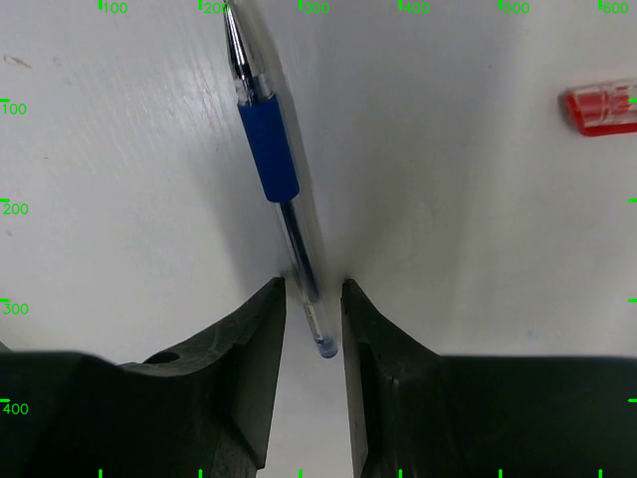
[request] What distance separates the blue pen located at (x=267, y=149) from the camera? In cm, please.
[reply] 10.4
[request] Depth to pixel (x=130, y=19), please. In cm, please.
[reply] 9.2
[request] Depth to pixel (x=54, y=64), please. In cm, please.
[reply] 10.1
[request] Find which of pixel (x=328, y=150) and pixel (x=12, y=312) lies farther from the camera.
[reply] pixel (x=12, y=312)
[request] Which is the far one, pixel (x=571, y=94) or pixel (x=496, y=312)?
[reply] pixel (x=496, y=312)
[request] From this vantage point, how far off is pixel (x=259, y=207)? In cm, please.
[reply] 12.6
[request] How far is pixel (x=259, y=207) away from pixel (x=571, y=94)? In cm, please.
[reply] 9.1
